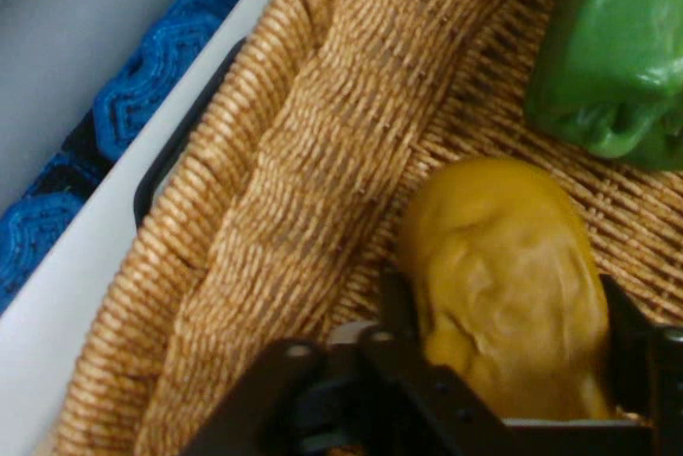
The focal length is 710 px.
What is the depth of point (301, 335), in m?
0.219
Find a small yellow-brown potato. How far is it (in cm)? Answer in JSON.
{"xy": [506, 280], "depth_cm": 15.6}
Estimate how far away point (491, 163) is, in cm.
18.0
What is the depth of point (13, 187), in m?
0.493
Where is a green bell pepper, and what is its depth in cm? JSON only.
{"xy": [664, 24], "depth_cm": 18.1}
